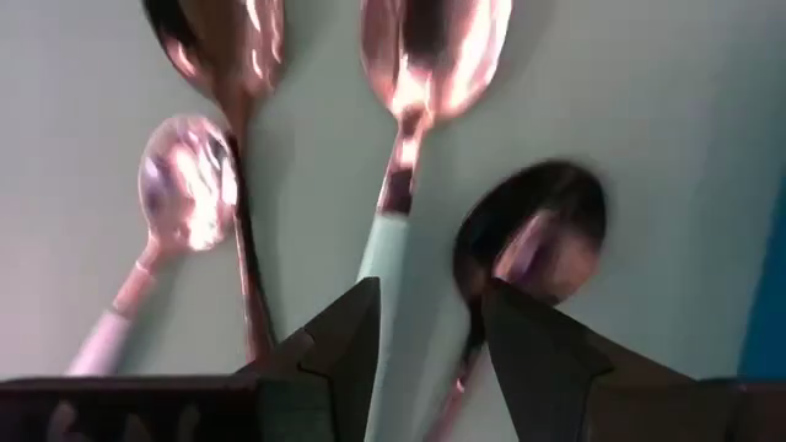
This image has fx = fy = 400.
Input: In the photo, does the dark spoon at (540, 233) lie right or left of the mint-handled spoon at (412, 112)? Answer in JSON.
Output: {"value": "right"}
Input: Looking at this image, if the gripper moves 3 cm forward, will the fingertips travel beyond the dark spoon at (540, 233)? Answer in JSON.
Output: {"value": true}
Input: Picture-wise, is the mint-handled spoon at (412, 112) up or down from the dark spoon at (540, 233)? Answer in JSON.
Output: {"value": "up"}
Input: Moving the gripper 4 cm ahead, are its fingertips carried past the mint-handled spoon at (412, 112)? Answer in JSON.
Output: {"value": true}
